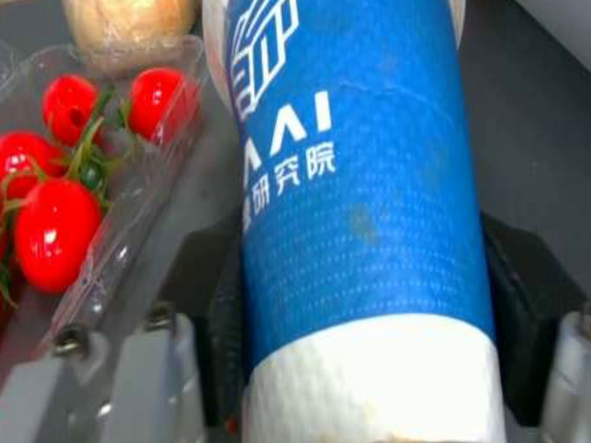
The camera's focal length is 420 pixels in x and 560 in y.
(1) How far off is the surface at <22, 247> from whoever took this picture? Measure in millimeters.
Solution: 150 millimeters
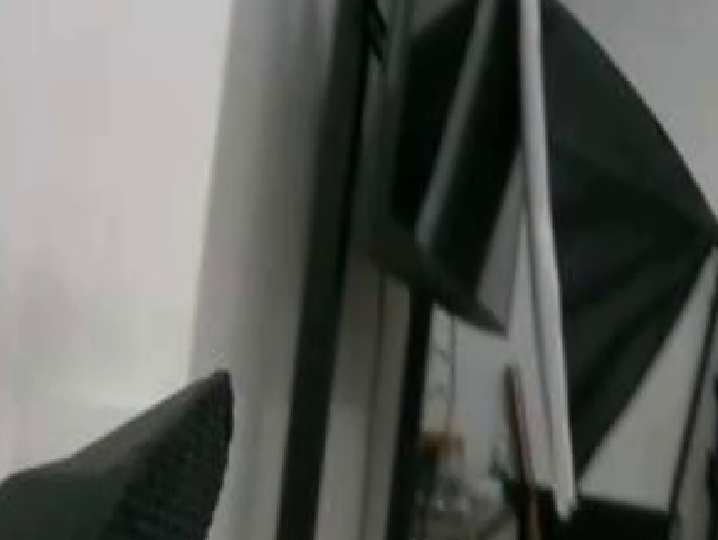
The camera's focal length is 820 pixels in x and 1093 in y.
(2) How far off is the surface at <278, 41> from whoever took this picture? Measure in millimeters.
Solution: 1057 millimeters
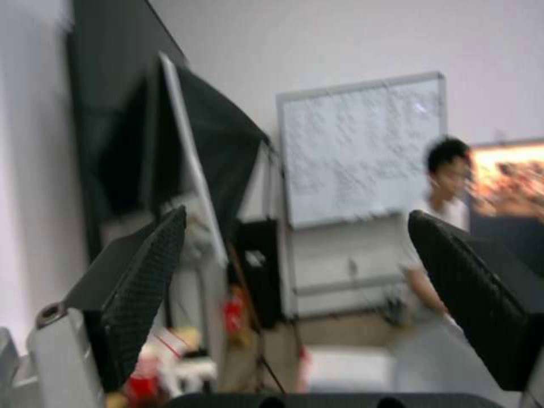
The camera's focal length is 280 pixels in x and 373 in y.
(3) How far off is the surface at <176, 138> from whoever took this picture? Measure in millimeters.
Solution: 1151 millimeters
